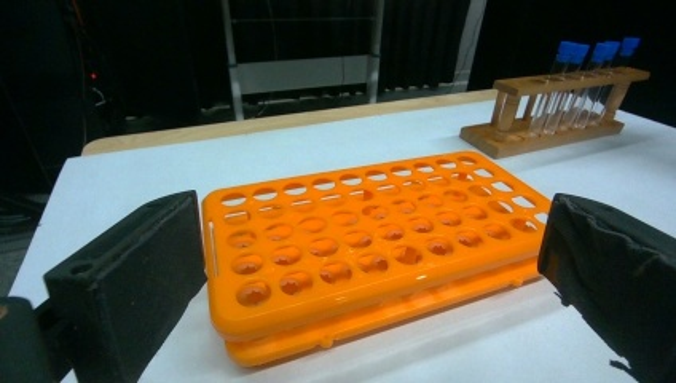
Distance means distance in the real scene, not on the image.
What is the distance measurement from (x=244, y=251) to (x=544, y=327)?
0.198 metres

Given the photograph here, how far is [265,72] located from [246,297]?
1.711 metres

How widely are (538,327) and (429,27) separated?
8.530 feet

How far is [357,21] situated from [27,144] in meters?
1.734

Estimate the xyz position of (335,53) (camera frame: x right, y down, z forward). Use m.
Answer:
(-0.016, -0.862, 2.146)

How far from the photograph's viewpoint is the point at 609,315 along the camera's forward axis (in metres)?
0.069

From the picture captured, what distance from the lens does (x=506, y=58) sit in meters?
1.404

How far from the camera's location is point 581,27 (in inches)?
43.08

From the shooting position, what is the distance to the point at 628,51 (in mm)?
433

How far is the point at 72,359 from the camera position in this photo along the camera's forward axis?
0.059 metres

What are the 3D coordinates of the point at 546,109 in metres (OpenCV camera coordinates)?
(0.258, -0.103, 0.427)

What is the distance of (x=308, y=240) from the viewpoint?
0.216 metres

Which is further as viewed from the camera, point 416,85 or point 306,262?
point 416,85

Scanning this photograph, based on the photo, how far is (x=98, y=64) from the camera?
5.627 feet

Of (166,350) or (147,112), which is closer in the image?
(166,350)

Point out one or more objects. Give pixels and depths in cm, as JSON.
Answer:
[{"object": "orange tube rack", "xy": [367, 240], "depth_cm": 22.0}]

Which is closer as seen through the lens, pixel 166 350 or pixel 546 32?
pixel 166 350

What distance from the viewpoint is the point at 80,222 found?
0.296 metres
